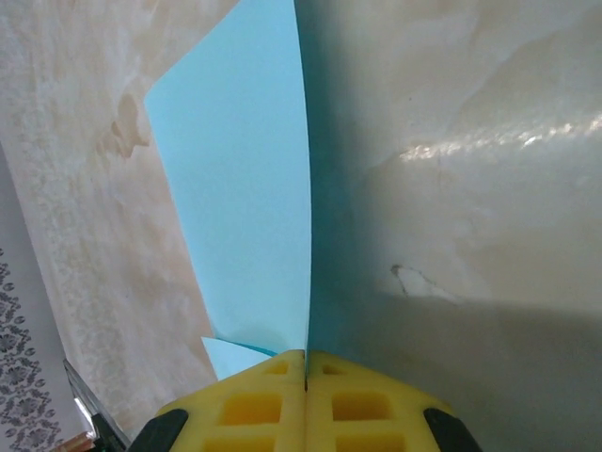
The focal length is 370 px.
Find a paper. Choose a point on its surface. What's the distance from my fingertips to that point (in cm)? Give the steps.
Where the fingertips would meet: pixel (303, 370), depth ≈ 9.3 cm
Paper: pixel (227, 108), depth ≈ 11.4 cm
Ahead = object depth - fingertip depth = 11.4 - 9.3 = 2.1 cm
Right of the fingertips ≈ -2.4 cm
Down from the fingertips ≈ -7.3 cm
Straight-line distance = √(ahead² + right² + down²) = √(2.1² + (-2.4)² + (-7.3)²) = 8.0 cm
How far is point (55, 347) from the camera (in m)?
0.645
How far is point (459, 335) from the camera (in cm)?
7.7
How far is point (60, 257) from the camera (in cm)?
41.5
